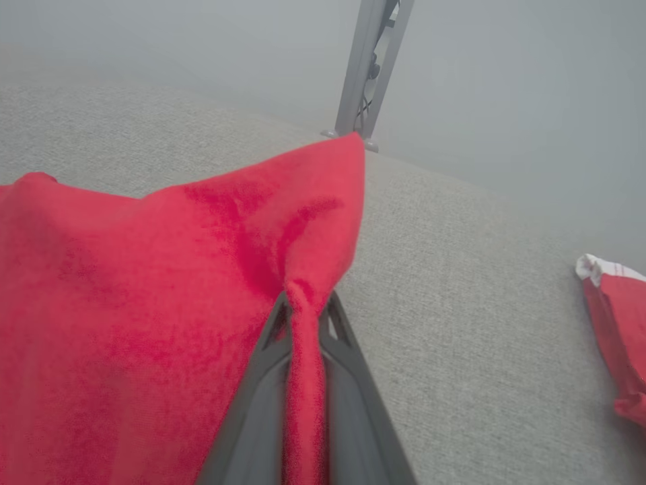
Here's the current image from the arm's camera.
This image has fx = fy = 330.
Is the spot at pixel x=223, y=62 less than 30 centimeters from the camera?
No
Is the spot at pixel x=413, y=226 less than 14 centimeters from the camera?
No
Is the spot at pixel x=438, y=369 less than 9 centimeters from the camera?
No
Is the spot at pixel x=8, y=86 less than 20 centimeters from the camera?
No
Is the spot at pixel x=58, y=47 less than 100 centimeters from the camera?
Yes
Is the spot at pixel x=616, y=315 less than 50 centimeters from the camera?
Yes
